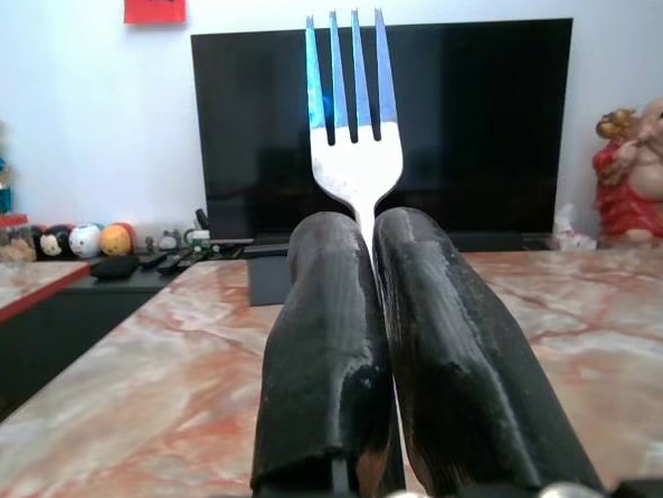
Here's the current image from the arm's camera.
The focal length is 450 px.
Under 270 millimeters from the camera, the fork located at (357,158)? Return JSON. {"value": true}
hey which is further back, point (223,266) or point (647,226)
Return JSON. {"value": "point (647,226)"}
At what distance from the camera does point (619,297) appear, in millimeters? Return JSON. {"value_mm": 596}
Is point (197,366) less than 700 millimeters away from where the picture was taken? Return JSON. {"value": true}
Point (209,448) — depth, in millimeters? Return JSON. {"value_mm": 335}
